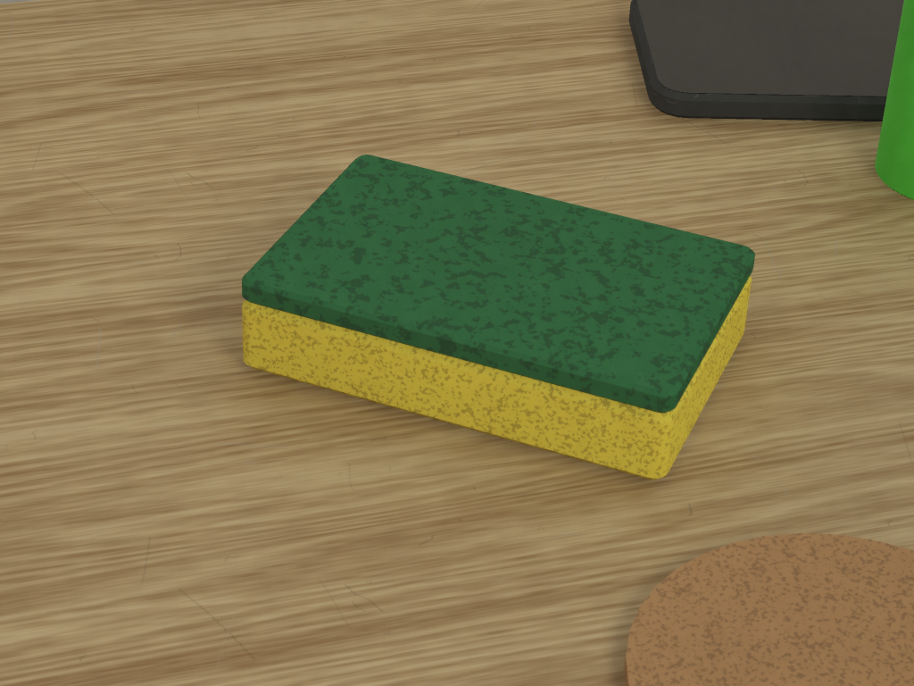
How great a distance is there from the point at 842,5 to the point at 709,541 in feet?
0.89

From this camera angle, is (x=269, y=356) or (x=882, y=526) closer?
(x=882, y=526)

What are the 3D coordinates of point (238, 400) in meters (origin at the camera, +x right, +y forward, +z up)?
(-0.052, 0.493, -0.014)

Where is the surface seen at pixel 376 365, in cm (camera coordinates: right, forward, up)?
(-1.9, 48.6, -0.5)

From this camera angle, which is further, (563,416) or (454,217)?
(454,217)

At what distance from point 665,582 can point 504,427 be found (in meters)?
0.06

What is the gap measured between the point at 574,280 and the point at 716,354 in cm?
3.8

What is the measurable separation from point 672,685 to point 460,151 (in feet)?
0.74

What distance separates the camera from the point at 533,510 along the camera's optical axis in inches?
18.24

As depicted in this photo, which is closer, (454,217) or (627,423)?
(627,423)

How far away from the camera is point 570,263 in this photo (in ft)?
1.65

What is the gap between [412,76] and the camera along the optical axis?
2.085 ft

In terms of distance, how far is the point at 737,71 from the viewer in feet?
2.07

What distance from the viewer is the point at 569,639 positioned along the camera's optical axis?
0.43 meters

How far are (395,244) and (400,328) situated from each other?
35mm

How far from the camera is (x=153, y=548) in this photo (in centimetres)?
44.7

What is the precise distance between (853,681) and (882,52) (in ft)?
0.93

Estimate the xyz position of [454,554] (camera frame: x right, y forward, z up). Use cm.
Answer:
(0.0, 45.0, -4.6)

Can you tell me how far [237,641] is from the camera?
1.391 feet

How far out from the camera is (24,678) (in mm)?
413

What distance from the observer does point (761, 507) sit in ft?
1.53
